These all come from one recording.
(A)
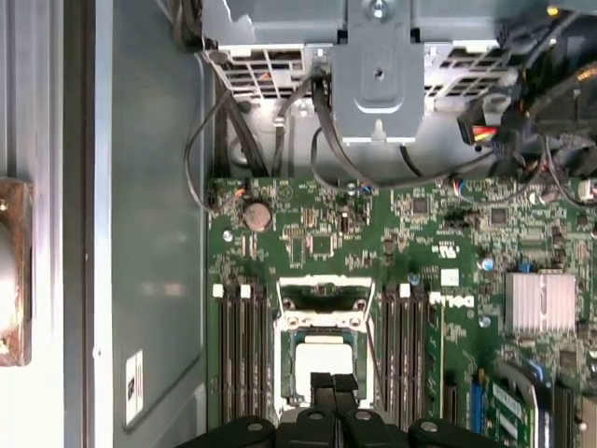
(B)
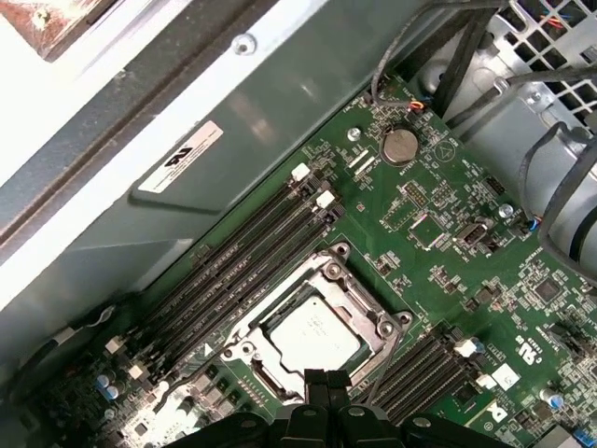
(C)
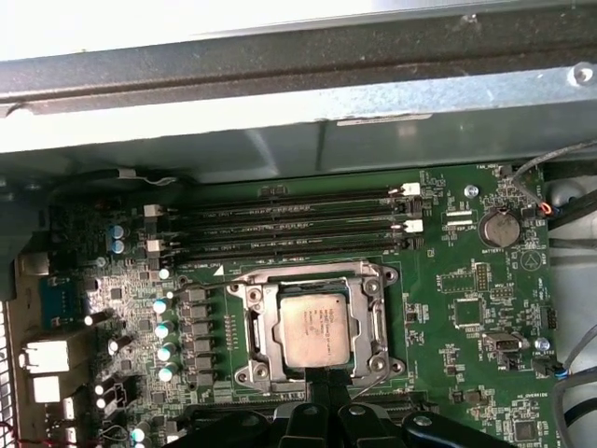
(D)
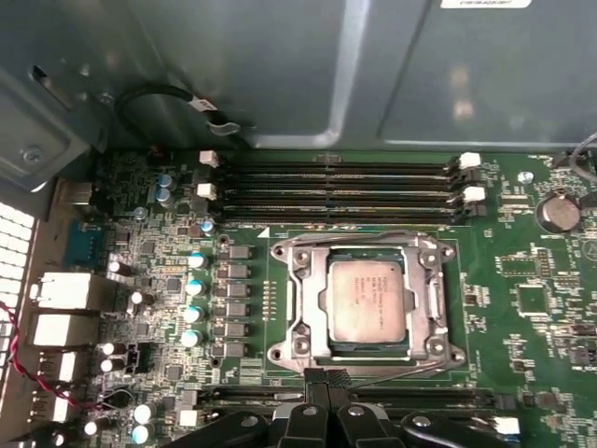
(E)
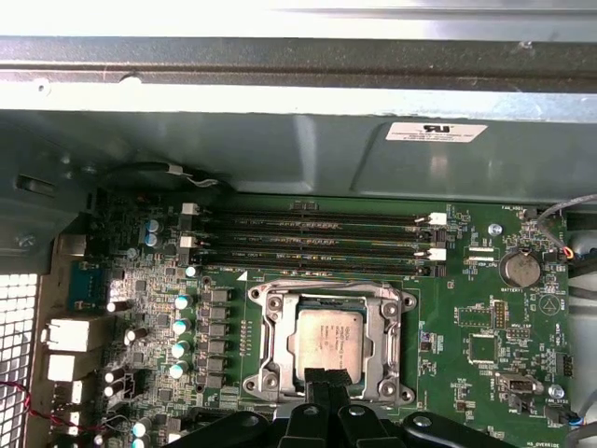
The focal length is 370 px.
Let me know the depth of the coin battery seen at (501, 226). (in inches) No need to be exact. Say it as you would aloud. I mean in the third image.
eight inches

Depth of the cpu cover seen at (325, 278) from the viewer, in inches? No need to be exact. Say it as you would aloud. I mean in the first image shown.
eleven inches

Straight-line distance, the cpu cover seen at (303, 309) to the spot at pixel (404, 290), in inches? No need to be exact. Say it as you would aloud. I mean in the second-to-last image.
two inches

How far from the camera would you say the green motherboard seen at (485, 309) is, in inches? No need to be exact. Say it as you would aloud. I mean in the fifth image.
nine inches

